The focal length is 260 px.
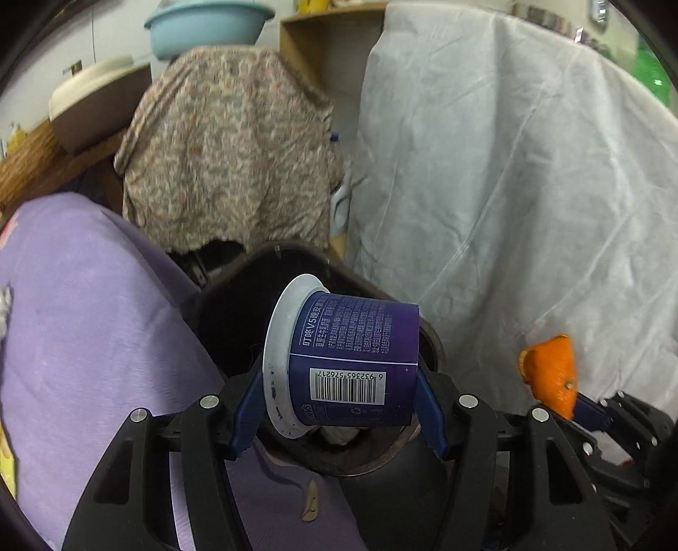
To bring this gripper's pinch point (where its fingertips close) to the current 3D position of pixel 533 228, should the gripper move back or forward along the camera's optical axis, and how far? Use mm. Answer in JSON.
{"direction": "forward", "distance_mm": 97}

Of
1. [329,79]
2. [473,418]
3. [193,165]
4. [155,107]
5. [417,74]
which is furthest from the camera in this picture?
[329,79]

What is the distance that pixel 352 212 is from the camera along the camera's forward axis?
611 mm

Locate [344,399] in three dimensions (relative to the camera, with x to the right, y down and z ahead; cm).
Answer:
(0.2, 4.6, 9.7)

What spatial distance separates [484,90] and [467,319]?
360 mm

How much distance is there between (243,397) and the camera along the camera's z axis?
78 millimetres

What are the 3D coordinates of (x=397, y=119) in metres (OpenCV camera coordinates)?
(0.090, -0.258, 0.340)

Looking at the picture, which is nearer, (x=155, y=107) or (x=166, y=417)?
(x=166, y=417)

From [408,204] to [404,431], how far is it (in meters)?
0.332

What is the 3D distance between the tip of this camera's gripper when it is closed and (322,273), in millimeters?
242

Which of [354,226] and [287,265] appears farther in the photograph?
[354,226]

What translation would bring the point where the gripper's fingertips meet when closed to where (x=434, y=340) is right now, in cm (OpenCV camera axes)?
(11.2, 3.2, 15.8)

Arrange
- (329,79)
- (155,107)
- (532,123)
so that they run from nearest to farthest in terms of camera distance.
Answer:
(532,123) < (155,107) < (329,79)

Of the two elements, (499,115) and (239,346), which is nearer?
(499,115)

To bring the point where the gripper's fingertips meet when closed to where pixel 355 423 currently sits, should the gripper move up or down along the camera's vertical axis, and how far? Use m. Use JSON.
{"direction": "down", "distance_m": 0.026}

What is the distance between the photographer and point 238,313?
375mm

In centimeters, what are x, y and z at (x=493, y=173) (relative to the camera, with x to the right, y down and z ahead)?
(19.8, -14.3, 27.1)

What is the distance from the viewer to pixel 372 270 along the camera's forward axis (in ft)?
1.840

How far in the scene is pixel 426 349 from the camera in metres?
0.296

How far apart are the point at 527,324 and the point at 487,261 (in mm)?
112

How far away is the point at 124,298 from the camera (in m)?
0.110

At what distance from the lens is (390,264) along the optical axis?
0.504 m

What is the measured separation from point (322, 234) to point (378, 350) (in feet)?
2.573

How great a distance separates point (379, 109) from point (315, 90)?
1.144ft

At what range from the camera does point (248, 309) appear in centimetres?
39.2

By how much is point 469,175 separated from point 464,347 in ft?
0.968

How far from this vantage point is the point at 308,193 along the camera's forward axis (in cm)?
71.9
